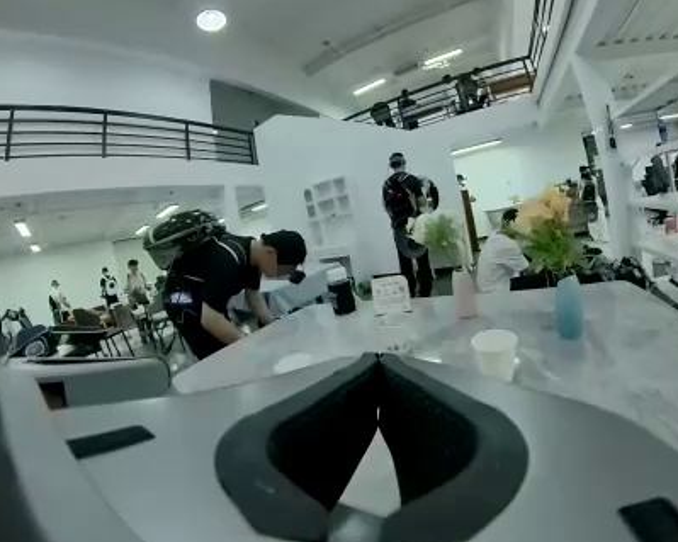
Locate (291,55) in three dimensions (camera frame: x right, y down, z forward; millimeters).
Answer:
(-1320, -5047, 4874)

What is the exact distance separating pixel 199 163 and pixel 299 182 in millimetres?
1855

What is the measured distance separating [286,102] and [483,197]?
536.0cm

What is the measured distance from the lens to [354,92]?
5.413 meters

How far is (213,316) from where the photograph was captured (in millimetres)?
1156

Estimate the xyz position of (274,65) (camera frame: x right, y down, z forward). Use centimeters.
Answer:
(-173.9, -486.1, 503.2)

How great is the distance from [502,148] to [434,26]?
10.571 ft

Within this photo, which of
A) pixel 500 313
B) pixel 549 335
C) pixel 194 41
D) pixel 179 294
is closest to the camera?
pixel 549 335

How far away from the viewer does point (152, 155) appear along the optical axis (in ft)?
11.573

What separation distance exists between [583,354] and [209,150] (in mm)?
5460

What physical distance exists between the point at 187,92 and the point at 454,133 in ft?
17.187

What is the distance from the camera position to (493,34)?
11.289 ft

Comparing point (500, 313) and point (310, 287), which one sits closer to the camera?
point (500, 313)

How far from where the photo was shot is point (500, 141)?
158.22 inches

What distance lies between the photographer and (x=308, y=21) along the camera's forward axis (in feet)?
12.666

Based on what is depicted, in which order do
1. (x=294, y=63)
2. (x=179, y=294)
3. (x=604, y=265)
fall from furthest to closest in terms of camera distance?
(x=294, y=63)
(x=604, y=265)
(x=179, y=294)

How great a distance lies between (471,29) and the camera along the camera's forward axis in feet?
11.710

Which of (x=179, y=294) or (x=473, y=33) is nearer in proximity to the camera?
(x=179, y=294)

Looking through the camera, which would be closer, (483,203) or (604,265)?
(604,265)

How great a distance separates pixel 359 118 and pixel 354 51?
172.5cm

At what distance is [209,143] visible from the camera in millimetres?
4292

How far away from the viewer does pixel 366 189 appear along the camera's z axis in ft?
12.977

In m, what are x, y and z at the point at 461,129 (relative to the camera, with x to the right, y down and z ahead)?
(2.277, -2.649, 4.026)
